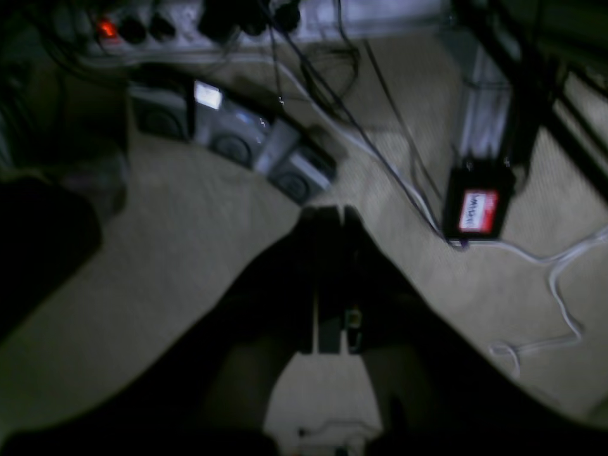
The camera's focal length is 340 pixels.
- the point at (481,191) observed depth: 53cm.
- the point at (437,58) observed depth: 51cm.
- range the point at (370,76) to the point at (437,58): 10cm.
- camera range to the point at (370,76): 53cm.
- depth to the point at (446,59): 51cm.
- camera range to the point at (552,182): 60cm.
- line length the point at (552,182) to the point at (481,191): 18cm.
